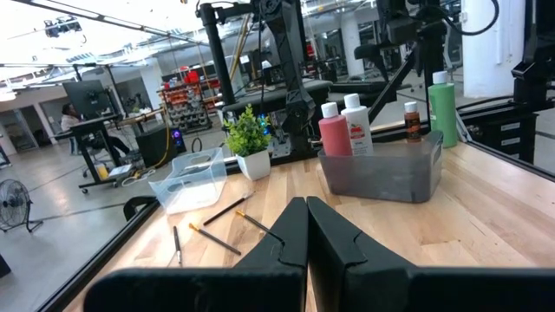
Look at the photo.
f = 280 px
Cutting the photo along a vertical line between the green bottle located at <442, 90> and the red bottle located at <334, 130>, which half, left or right, would the red bottle located at <334, 130> end up in?
Answer:
Left
If the red bottle located at <334, 130> rolls and bumps the green bottle located at <442, 90>, does the green bottle located at <442, 90> get pushed right or left as the camera sees it?
Answer:
Right
